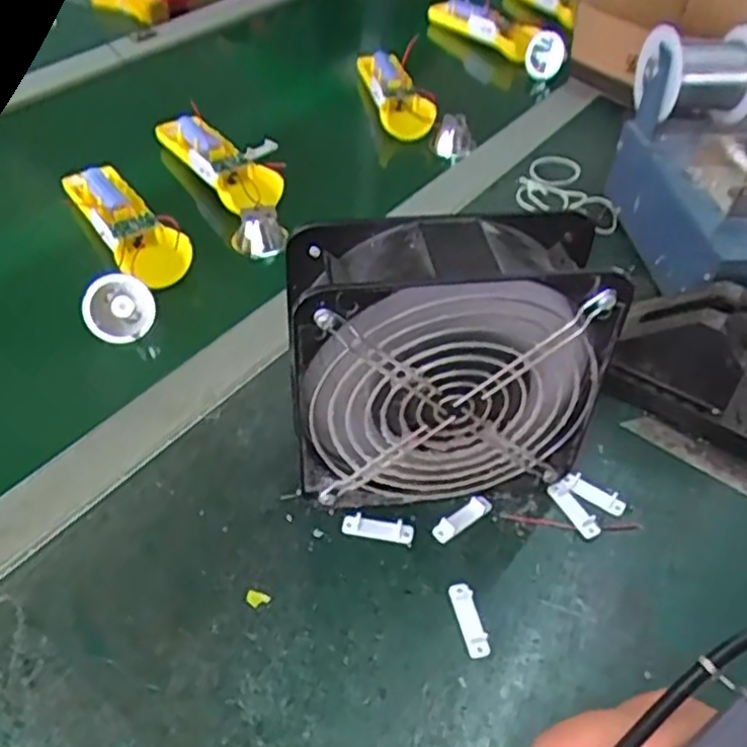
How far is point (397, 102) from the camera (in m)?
0.754
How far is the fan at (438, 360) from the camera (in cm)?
37.5
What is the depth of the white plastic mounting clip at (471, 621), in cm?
35.9
